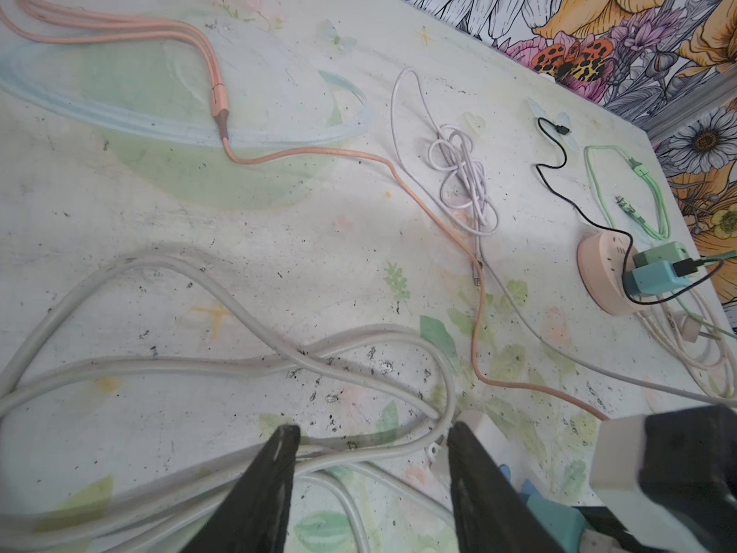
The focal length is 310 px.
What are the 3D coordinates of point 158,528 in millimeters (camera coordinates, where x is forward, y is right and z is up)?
(161, -105, -118)

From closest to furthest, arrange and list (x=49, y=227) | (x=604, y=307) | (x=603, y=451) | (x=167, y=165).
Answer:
(x=603, y=451) < (x=49, y=227) < (x=167, y=165) < (x=604, y=307)

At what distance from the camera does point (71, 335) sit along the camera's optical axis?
174mm

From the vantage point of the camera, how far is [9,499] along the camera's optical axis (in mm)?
148

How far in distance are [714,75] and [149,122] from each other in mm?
962

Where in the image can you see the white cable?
[171,369]

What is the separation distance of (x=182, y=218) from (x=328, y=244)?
105 mm

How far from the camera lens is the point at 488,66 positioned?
18.34 inches

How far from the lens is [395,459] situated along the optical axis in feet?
0.741

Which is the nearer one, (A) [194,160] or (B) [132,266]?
(B) [132,266]

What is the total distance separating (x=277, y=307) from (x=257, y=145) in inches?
5.16

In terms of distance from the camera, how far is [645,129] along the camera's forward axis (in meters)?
0.704

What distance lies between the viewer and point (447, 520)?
0.222 metres

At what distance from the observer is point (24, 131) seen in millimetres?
194

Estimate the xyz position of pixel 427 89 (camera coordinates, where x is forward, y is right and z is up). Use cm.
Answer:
(38.2, 7.4, 22.0)

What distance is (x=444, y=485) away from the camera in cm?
23.3

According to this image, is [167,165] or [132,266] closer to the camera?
[132,266]

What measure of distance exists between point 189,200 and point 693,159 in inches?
37.15
